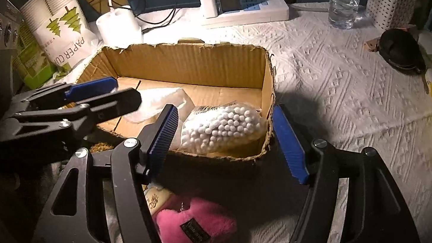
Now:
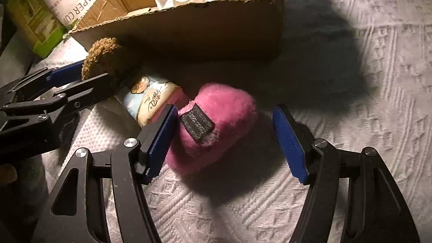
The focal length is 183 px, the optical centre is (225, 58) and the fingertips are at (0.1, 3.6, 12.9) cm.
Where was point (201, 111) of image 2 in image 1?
[198, 225]
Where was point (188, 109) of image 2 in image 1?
[186, 219]
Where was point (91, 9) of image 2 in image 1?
[82, 74]
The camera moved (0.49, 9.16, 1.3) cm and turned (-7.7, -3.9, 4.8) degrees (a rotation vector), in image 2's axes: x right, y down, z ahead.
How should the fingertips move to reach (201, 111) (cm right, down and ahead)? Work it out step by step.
Match in image 1: (198, 225)
Lens distortion: too large to triangulate
Depth by eye ≈ 10.5 cm
Right of the camera ≈ -1.4 cm
Down from the camera ≈ 3.2 cm
Offset = (right, down, depth) - fingertips = (-1.4, 3.2, 10.5) - (0.1, 3.6, 12.9) = (-1.5, -0.4, -2.4) cm
Would the fingertips close on that exact spot? maybe
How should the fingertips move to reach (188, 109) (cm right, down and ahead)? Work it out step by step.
Match in image 1: (186, 219)
Lens distortion: too large to triangulate
Depth by eye ≈ 11.0 cm
Right of the camera ≈ -2.3 cm
Down from the camera ≈ 3.2 cm
Offset = (right, down, depth) - fingertips = (-2.3, 3.2, 11.0) - (0.1, 3.6, 12.9) = (-2.4, -0.4, -1.9) cm
Would the fingertips close on that exact spot? maybe
